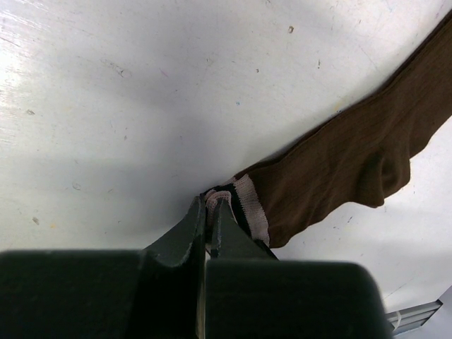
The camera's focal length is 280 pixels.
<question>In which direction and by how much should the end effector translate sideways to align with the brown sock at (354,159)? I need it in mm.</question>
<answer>right: 91</answer>
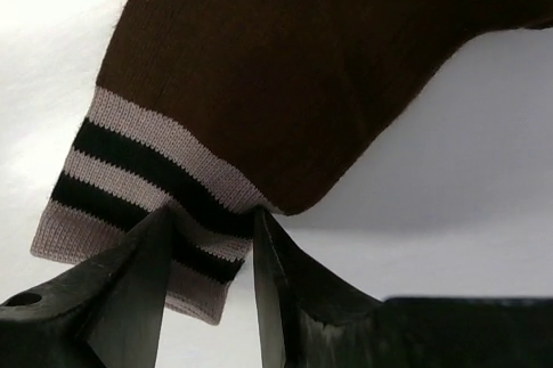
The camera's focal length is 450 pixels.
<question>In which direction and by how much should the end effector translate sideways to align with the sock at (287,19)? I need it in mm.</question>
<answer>right: 22</answer>
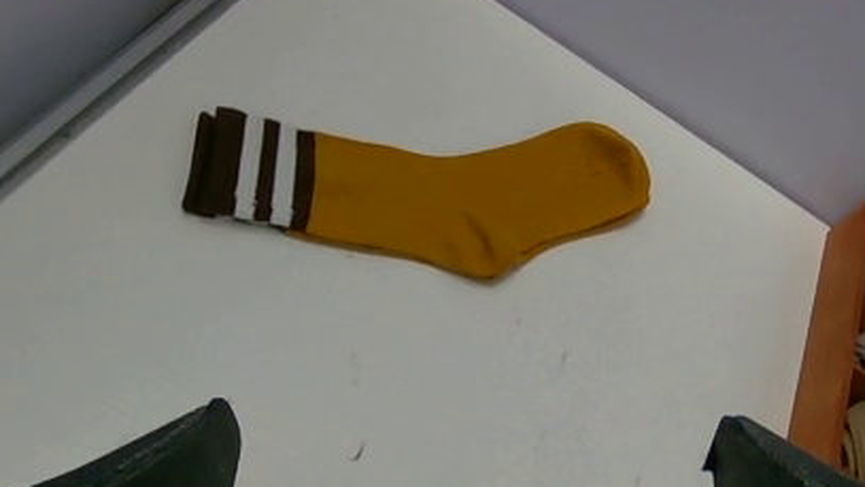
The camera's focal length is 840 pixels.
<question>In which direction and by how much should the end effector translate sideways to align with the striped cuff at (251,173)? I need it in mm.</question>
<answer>left: 143</answer>
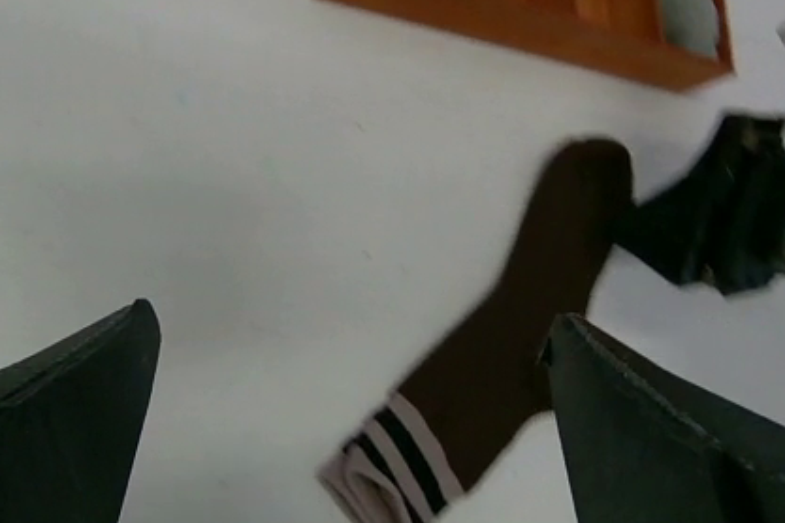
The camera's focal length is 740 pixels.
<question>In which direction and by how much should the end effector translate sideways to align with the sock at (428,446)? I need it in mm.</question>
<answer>right: 31</answer>
